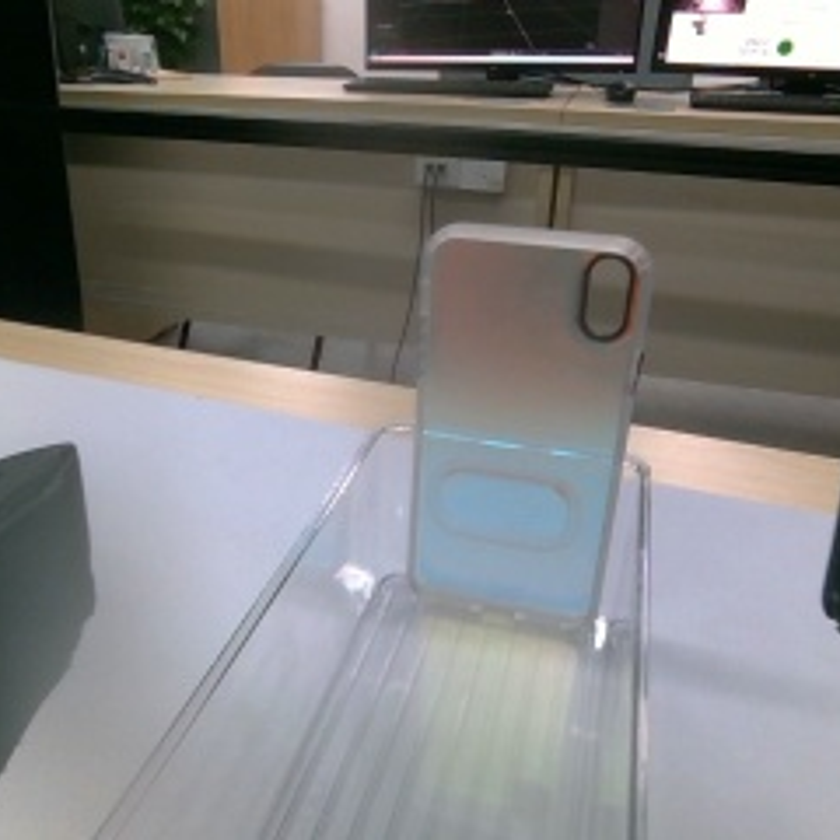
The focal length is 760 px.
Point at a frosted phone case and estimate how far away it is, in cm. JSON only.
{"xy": [533, 292], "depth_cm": 24.9}
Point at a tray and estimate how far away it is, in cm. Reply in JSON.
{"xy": [397, 715], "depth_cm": 25.8}
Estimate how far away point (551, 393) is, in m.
0.263
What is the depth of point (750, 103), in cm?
140.0
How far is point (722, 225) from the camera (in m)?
1.368
